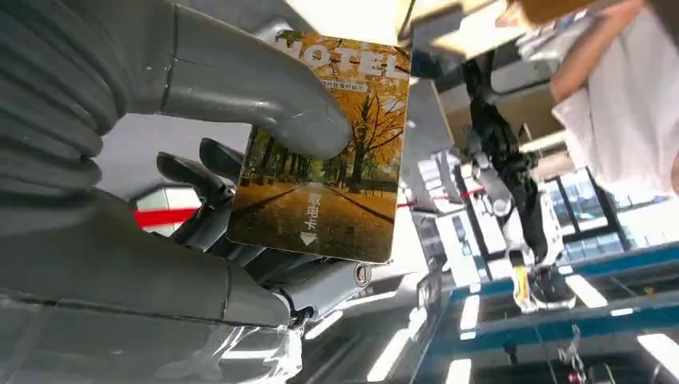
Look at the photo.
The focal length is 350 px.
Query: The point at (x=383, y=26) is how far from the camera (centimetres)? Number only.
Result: 43.9
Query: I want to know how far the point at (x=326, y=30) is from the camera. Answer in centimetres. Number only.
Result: 42.5
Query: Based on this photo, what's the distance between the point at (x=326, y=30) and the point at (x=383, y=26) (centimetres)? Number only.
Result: 7.5
